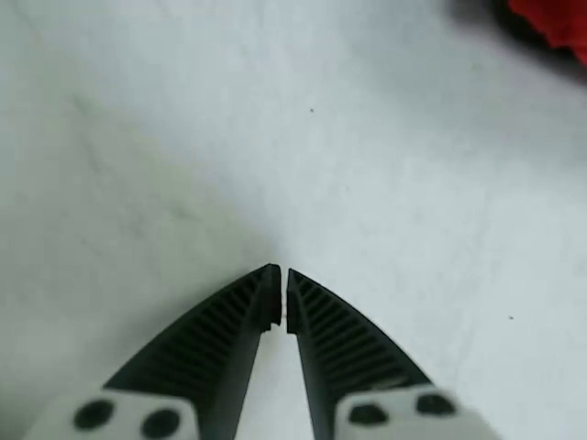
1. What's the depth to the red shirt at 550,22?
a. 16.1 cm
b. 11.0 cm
b
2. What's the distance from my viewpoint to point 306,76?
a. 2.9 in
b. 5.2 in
b
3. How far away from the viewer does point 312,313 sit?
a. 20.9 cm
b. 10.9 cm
b
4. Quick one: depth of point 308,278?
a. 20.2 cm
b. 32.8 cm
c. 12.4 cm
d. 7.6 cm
c
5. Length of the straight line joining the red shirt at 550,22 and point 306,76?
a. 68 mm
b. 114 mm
a
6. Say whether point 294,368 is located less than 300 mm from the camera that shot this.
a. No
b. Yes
b
